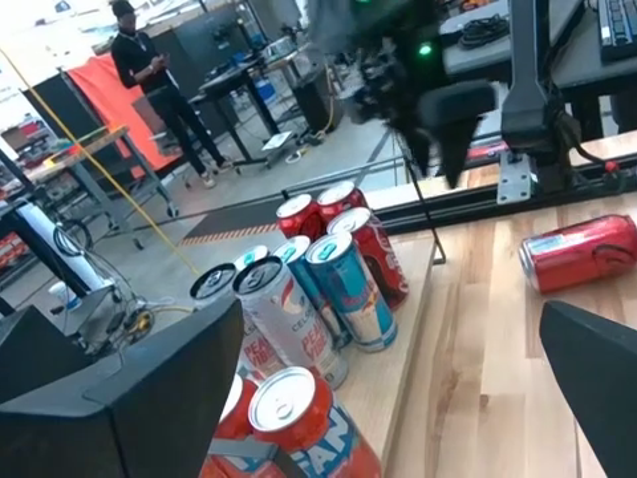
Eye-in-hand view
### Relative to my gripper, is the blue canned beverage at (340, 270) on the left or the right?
left

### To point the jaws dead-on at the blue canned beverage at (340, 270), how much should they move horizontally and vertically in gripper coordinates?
25 millimeters left; 116 millimeters down

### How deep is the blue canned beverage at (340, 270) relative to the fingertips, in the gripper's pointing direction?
296 millimeters

